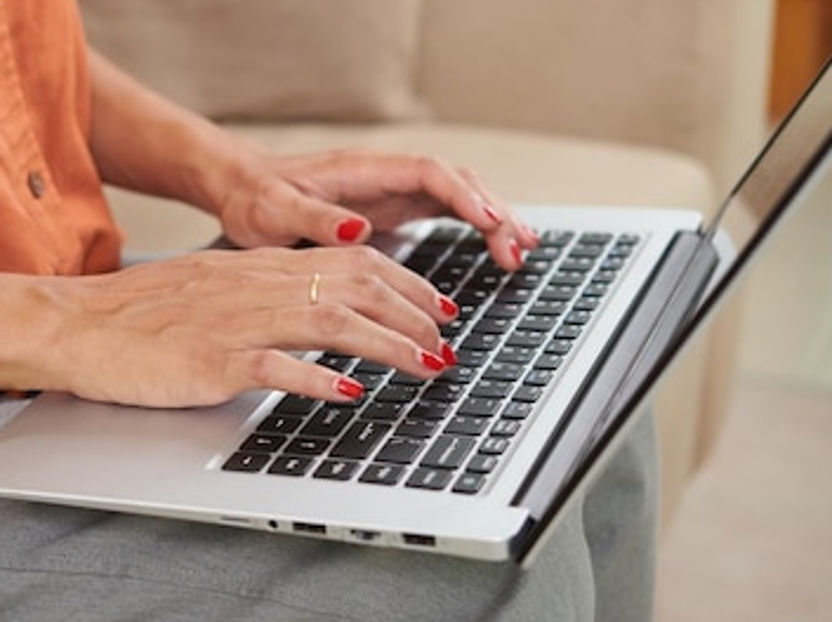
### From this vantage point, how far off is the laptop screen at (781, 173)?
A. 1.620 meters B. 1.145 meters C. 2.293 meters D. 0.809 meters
B.

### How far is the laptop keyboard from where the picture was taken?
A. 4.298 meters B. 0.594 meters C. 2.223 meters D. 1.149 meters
D.

